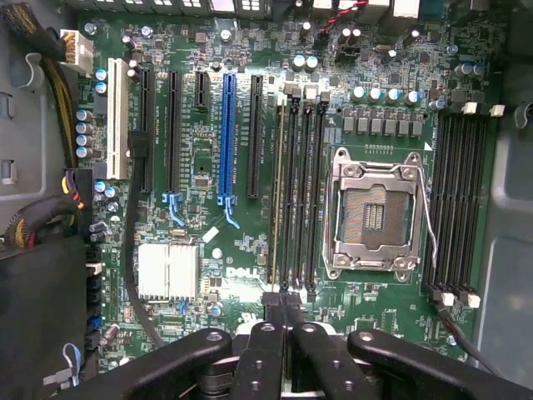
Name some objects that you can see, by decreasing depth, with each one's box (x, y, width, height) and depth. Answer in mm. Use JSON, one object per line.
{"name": "black expansion slot", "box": [304, 92, 26, 210], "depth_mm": 258}
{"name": "black memory slot", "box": [267, 107, 18, 176], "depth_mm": 256}
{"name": "black cable", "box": [122, 147, 43, 201], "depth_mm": 253}
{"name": "black expansion slot", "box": [422, 114, 65, 188], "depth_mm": 253}
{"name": "black memory slot", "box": [292, 105, 20, 184], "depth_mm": 251}
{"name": "black memory slot", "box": [422, 118, 29, 183], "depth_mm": 250}
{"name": "black expansion slot", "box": [247, 75, 16, 124], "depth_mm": 250}
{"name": "black expansion slot", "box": [280, 88, 21, 204], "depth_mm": 249}
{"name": "black memory slot", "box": [460, 117, 28, 175], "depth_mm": 248}
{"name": "green computer motherboard", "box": [80, 12, 426, 360], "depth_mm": 242}
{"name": "black expansion slot", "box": [138, 68, 18, 124], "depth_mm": 241}
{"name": "black expansion slot", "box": [195, 72, 16, 39], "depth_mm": 240}
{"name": "blue expansion slot", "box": [217, 73, 23, 156], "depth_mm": 240}
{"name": "black expansion slot", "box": [167, 72, 15, 120], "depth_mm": 238}
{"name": "white connector slot", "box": [107, 58, 22, 121], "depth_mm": 232}
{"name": "white connector slot", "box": [60, 29, 34, 48], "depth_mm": 229}
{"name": "black cable", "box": [436, 302, 69, 76], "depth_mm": 229}
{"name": "black yellow wire bundle", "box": [4, 170, 80, 78], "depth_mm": 186}
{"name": "black yellow wire bundle", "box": [0, 3, 77, 165], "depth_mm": 178}

